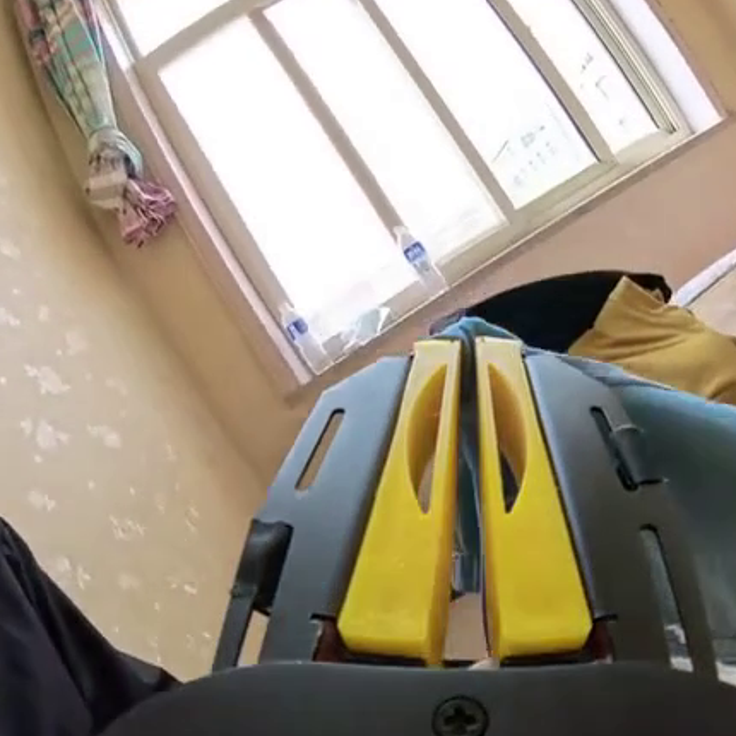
What depth would a depth sensor at the camera report for the surface at x=326, y=284, in meters? Reply in plain English.
1.69 meters.
So how far is the surface at x=591, y=261 from the surface at x=62, y=262, in meters? Reply in plain English.
~1.62 meters
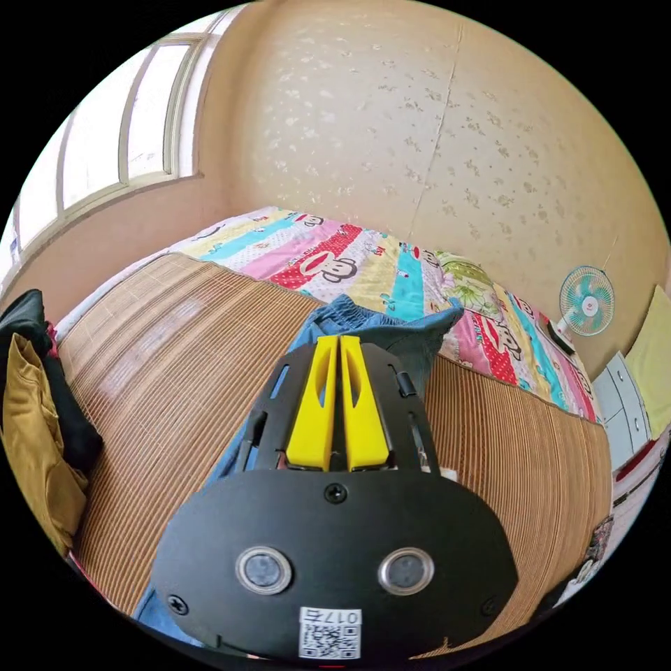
What depth would a depth sensor at the camera report for the surface at x=384, y=293, in meters? Reply in plain English.
0.59 meters.
So how far is the surface at x=478, y=460 from the surface at x=368, y=168, in meters? Reply in plain English.
~1.28 meters
